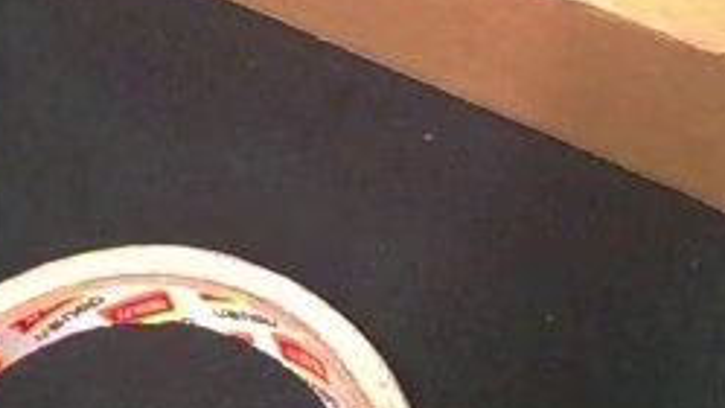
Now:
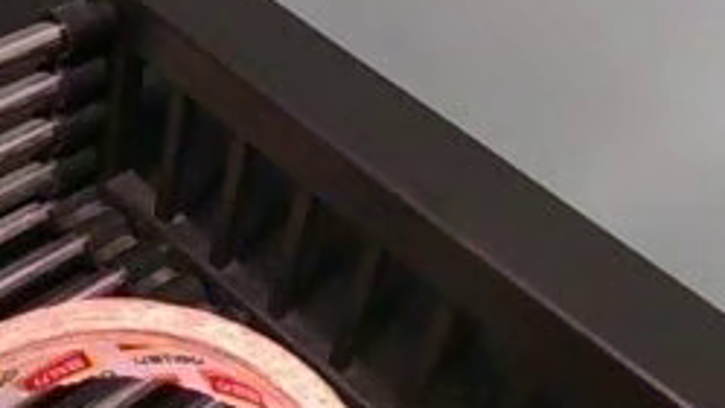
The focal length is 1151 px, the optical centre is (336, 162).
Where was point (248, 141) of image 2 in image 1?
out of view
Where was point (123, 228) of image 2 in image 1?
out of view
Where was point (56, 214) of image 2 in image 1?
out of view
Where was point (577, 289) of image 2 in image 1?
out of view
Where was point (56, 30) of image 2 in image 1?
out of view
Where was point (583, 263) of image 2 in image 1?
out of view
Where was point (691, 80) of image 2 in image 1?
out of view
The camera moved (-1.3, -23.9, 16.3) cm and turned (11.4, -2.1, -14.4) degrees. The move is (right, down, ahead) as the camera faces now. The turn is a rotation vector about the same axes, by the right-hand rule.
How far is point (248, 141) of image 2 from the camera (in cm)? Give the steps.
Same point in image 1: out of view, so can't triangulate
Depth by eye ≈ 28.1 cm
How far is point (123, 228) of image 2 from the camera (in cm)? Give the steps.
Same point in image 1: out of view, so can't triangulate
Depth by eye ≈ 32.9 cm
